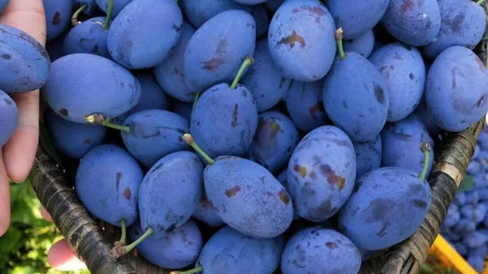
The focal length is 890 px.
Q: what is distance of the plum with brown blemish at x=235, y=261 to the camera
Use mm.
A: 407 mm
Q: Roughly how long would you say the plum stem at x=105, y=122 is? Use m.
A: 0.023 m
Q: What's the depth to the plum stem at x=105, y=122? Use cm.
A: 42.1 cm
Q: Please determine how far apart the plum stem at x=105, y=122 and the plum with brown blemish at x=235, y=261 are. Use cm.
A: 8.9 cm
